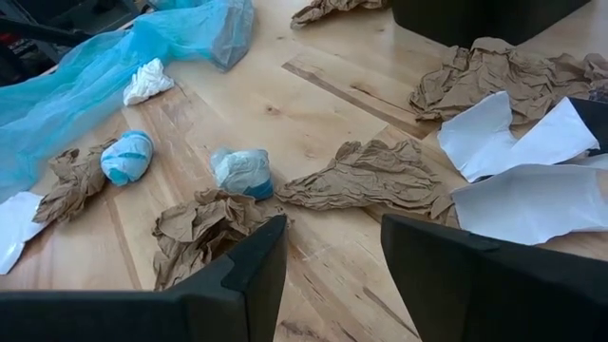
Pick the farther one: the spot at (305, 177) or the spot at (114, 67).
1. the spot at (305, 177) 2. the spot at (114, 67)
2.
Which one is closer up, the spot at (494, 98) or the spot at (425, 256)?
1. the spot at (494, 98) 2. the spot at (425, 256)
2.
From the camera, how far is the spot at (197, 267)?
1. 19.1 cm 2. 29.9 cm
1.
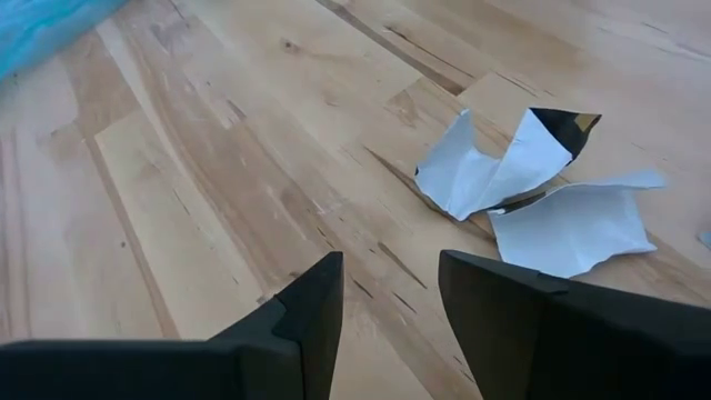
Pick the farther one: the spot at (133, 31) or the spot at (484, 87).
1. the spot at (484, 87) 2. the spot at (133, 31)
2.
Which one is closer up, the spot at (49, 83) or the spot at (529, 263)?
1. the spot at (529, 263) 2. the spot at (49, 83)
1.
From the camera, how far is the spot at (392, 46)?
1. 13.5 cm 2. 27.9 cm
2.
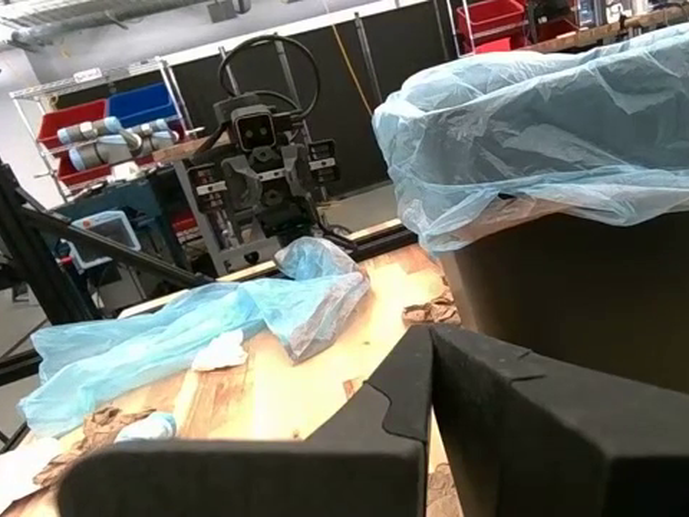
Pick the farther one: the spot at (174, 204) or the spot at (300, 181).
1. the spot at (174, 204) 2. the spot at (300, 181)
1.
Which one is closer up, the spot at (101, 171) or the spot at (249, 316)?
1. the spot at (249, 316) 2. the spot at (101, 171)
1.
From the camera, how far is the spot at (208, 428)?
1. 12.3 cm 2. 23.7 cm 3. 88.5 cm 4. 45.8 cm
4.
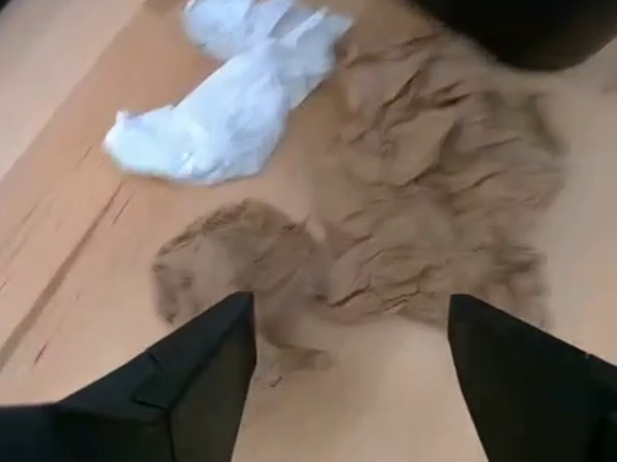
From the camera, how far is the spot at (155, 222)?
1. 12.6 cm 2. 8.2 cm 3. 19.4 cm
3.
